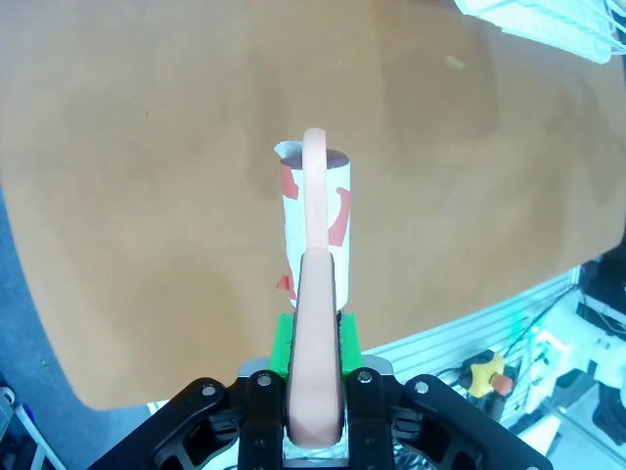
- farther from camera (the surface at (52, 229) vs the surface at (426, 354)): The surface at (426, 354).
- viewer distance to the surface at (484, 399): 70.6 cm.
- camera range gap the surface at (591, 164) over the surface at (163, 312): 17.1 cm.
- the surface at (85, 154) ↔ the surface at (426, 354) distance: 64.3 cm.
